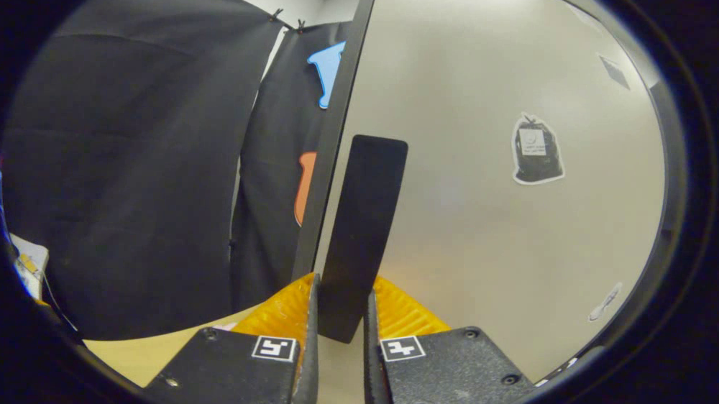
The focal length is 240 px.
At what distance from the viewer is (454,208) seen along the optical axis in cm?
12.7

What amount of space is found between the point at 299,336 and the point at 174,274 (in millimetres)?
781

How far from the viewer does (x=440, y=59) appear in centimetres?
12.4

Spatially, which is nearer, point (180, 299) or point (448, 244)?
point (448, 244)

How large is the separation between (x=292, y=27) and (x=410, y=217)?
1184 mm

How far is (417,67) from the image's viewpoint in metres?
0.129

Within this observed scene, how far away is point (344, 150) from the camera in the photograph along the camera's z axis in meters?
0.145

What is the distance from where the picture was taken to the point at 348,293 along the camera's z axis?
0.115 metres

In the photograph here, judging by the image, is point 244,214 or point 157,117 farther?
point 244,214

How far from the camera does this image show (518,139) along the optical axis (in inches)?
4.42

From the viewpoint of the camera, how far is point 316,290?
118mm

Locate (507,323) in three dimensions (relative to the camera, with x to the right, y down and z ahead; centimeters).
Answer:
(10.4, 9.7, 11.4)

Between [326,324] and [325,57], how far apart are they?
0.997 meters

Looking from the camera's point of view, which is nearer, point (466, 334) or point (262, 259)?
point (466, 334)

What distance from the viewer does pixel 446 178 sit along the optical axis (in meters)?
0.128

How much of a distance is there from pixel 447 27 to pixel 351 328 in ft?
0.804

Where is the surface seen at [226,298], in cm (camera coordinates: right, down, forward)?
(-48.0, 42.2, 69.0)
